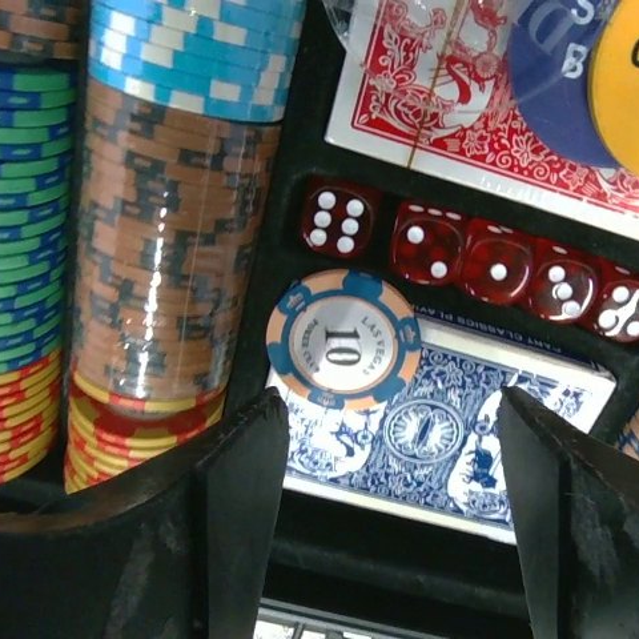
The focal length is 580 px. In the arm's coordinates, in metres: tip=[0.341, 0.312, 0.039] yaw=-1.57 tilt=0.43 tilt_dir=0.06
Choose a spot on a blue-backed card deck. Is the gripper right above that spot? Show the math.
Blue-backed card deck: at (400, 458)
Going straight down, the gripper lands at: (393, 387)
Offset right in the image ≈ 0.002 m
Offset up in the image ≈ -0.026 m
Image right, in the arm's axes = (cos(yaw), sin(yaw)) = (cos(-1.57), sin(-1.57)) = (0.001, -1.000)
Image up, in the arm's axes = (-sin(yaw), cos(yaw)) = (1.000, 0.001)
Move = offset right · image right + offset up · image up = 0.002 · (0.001, -1.000) + (-0.026) · (1.000, 0.001) = (-0.026, -0.002) m
Target = tip + move = (0.341, 0.312) + (-0.026, -0.002) = (0.315, 0.310) m
Length of the move = √((-0.026)² + (-0.002)²) = 0.026 m
Lined up (within 0.02 m)? 0.026 ≥ 0.02, so no
